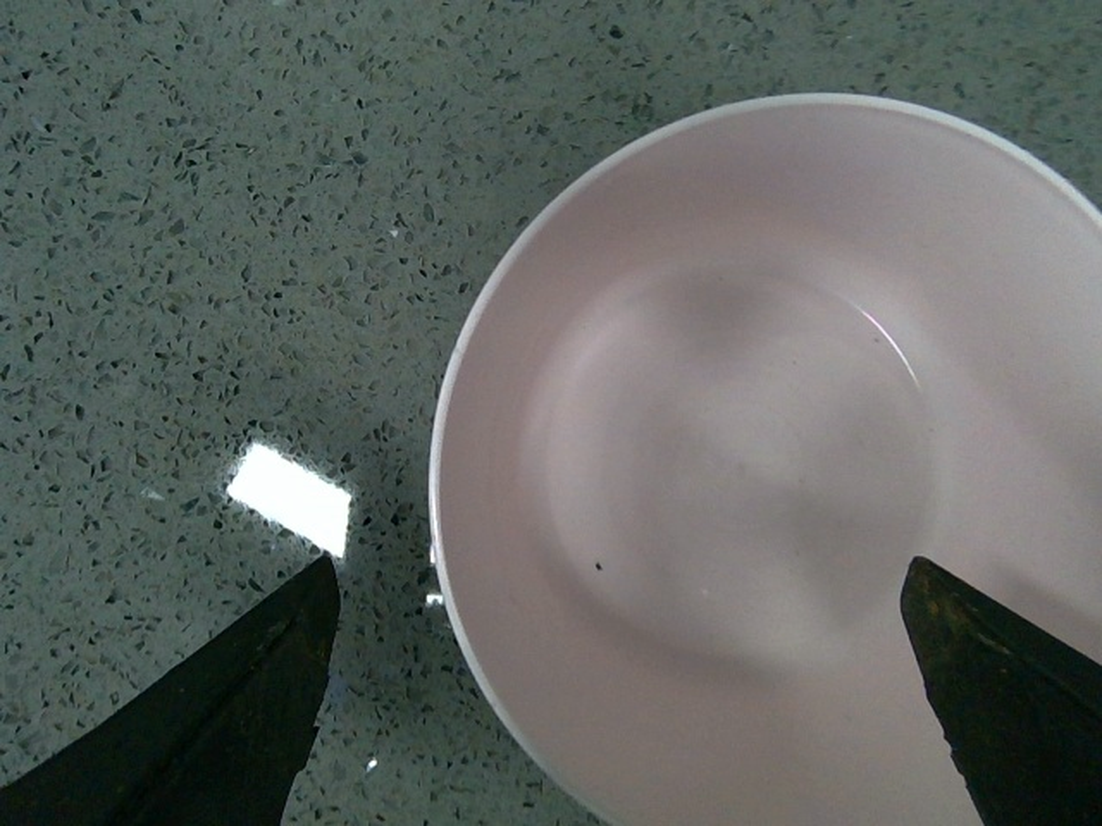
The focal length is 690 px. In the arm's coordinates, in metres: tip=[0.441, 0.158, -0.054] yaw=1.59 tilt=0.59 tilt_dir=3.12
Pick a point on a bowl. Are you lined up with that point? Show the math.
Bowl: at (782, 360)
Going straight down, the gripper lands at: (582, 543)
Offset right in the image ≈ 0.041 m
Offset up in the image ≈ 0.039 m
Image right, in the arm's axes = (cos(yaw), sin(yaw)) = (cos(1.59), sin(1.59)) = (-0.019, 1.000)
Image up, in the arm's axes = (-sin(yaw), cos(yaw)) = (-1.000, -0.019)
Move = offset right * image right + offset up * image up = 0.041 * (-0.019, 1.000) + 0.039 * (-1.000, -0.019) = (-0.040, 0.040) m
New position = tip + move = (0.441, 0.158) + (-0.040, 0.040) = (0.401, 0.198) m
Distance to move = sqrt((-0.040)^2 + 0.040^2) = 0.057 m
Lined up (within 0.02 m)? 0.057 >= 0.02, so no
